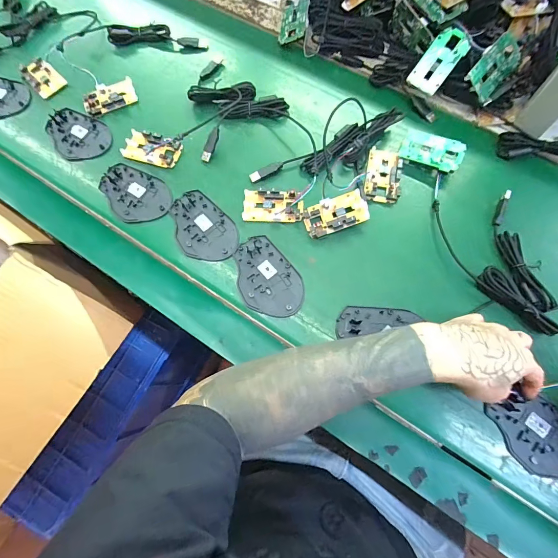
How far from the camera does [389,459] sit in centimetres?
34.3

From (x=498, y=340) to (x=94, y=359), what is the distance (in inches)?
19.19

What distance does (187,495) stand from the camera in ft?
0.658

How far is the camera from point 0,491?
419 millimetres

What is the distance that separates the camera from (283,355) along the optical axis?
1.006ft

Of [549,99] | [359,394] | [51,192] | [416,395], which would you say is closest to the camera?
[359,394]

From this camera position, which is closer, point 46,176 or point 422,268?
point 422,268

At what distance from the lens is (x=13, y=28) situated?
562mm

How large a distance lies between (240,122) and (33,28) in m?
0.427

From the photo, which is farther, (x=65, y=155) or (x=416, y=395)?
(x=65, y=155)

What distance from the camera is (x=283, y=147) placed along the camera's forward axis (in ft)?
1.569

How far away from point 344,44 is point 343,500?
628 millimetres

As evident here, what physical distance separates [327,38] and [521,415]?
1.875 ft

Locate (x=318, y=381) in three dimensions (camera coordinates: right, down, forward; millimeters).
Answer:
(34, 88, 283)

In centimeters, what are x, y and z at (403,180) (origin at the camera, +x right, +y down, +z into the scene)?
(16.5, -13.1, 43.8)

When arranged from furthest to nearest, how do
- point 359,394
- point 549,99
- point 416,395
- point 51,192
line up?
point 51,192, point 549,99, point 416,395, point 359,394

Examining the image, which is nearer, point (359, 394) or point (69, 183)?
point (359, 394)

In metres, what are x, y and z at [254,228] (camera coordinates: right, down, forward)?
(-0.033, -0.066, 0.435)

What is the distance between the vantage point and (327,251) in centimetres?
42.0

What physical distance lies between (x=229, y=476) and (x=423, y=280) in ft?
0.992

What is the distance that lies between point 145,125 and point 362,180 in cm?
33.5

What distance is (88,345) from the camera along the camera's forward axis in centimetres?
45.8

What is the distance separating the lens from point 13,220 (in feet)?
1.552
